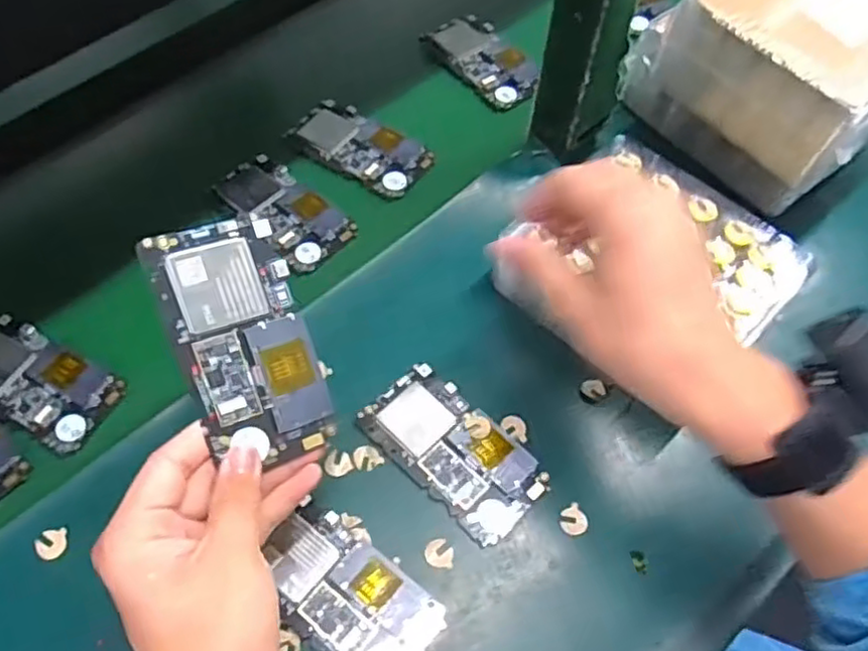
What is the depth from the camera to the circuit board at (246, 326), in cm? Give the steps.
Edge pixels: (199, 226), (288, 462)
True span across the line of sight ≈ 12.9 cm
Span in the image = √((288 − 199)² + (462 − 226)²) = 252 px
Focal length ≈ 680 px
Distance = focal length × true span / span in the image = 680 × 12.9 / 252 = 34.8 cm
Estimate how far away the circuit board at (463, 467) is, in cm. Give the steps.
Edge pixels: (388, 388), (523, 517)
True span across the line of sight ≈ 12.6 cm
Span in the image = √((523 − 388)² + (517 − 388)²) = 187 px
Distance = focal length × true span / span in the image = 680 × 12.6 / 187 = 45.8 cm
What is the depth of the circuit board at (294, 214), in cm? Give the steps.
Edge pixels: (240, 165), (331, 256)
True span across the line of sight ≈ 10.6 cm
Span in the image = √((331 − 240)² + (256 − 165)²) = 129 px
Distance = focal length × true span / span in the image = 680 × 10.6 / 129 = 55.9 cm
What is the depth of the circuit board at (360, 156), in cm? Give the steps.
Edge pixels: (303, 116), (420, 178)
True span across the line of sight ≈ 11.5 cm
Span in the image = √((420 − 303)² + (178 − 116)²) = 132 px
Distance = focal length × true span / span in the image = 680 × 11.5 / 132 = 59.2 cm
